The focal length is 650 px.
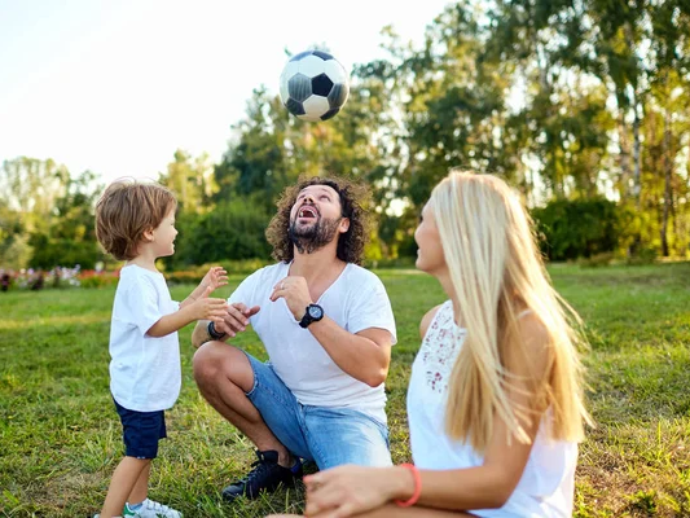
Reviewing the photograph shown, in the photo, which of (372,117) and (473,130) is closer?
(473,130)

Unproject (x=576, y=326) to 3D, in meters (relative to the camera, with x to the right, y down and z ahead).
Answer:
(2.41, 0.71, 6.78)

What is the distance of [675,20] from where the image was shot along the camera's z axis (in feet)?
59.8

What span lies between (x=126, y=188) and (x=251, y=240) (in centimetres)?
1986

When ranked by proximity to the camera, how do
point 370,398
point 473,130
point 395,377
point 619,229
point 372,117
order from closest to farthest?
point 370,398 → point 395,377 → point 619,229 → point 473,130 → point 372,117

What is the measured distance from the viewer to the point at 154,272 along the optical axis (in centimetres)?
263

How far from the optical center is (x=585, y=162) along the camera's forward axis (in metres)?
26.9

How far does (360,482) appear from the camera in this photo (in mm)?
1466

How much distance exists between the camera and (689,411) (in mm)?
3566

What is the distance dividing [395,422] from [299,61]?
2.92m

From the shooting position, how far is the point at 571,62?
20.3 m

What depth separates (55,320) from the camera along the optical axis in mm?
8770

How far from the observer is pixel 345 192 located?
329 centimetres

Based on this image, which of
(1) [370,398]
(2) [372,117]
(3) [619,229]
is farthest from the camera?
(2) [372,117]

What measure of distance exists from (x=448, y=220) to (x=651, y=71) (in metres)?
20.4

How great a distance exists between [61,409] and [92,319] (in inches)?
196

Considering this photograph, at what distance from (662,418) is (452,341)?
7.84 ft

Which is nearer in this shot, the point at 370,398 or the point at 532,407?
the point at 532,407

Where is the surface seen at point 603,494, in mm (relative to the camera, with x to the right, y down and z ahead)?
(1047, 951, 2641)

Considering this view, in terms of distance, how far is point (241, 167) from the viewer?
34.6 m

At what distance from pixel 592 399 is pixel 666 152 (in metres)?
22.4

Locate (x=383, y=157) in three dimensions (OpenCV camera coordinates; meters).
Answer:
(1.90, -4.97, 31.72)
